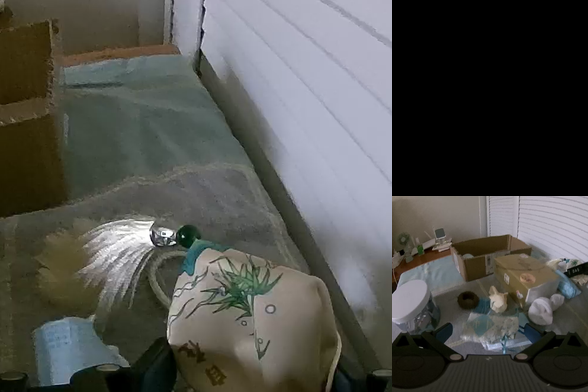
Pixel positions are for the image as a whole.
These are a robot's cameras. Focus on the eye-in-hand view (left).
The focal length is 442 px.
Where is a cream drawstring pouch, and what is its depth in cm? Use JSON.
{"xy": [257, 316], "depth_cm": 11.2}
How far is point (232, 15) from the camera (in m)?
0.33
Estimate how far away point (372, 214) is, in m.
0.19
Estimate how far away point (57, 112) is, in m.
0.20
